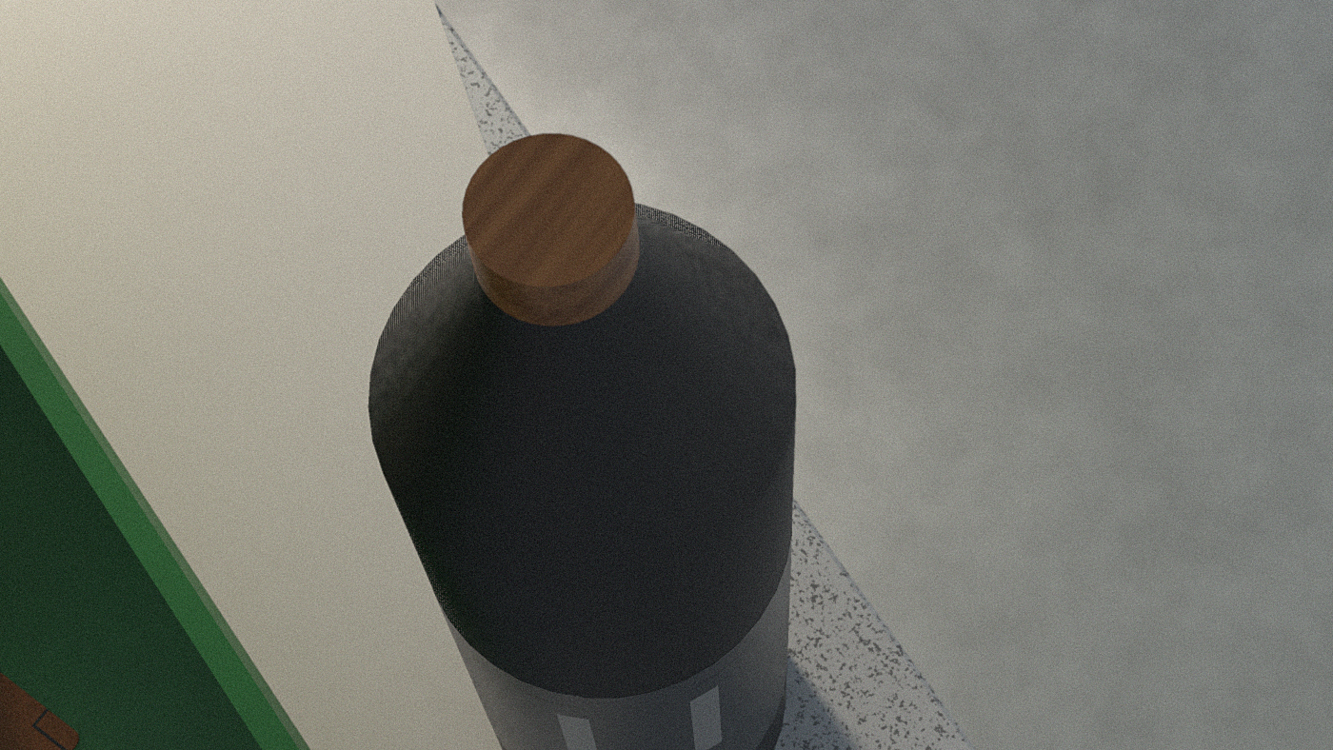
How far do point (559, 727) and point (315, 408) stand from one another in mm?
204

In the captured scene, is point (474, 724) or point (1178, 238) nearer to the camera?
point (474, 724)

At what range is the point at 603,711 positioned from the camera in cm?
52.2

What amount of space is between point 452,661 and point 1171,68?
1200 mm

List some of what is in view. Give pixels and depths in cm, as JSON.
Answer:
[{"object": "bottle", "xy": [596, 461], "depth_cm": 42.0}]

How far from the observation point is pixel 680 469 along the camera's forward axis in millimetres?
429

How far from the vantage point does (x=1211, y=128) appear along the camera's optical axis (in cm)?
171.6

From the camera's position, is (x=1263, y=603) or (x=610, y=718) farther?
(x=1263, y=603)

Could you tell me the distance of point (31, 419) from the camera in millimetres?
712

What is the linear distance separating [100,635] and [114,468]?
122 millimetres

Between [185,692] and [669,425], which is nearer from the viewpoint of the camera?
[669,425]

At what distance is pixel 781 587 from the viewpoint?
52.9cm

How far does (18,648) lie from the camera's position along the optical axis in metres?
0.68

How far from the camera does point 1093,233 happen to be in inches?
66.29

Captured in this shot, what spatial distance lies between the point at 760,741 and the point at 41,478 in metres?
0.25

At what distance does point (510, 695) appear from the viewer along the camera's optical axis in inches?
21.09

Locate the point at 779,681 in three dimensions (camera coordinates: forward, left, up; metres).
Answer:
(0.605, -0.031, -0.083)

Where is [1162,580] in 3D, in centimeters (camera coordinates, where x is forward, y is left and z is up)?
(157.3, -34.8, -14.4)
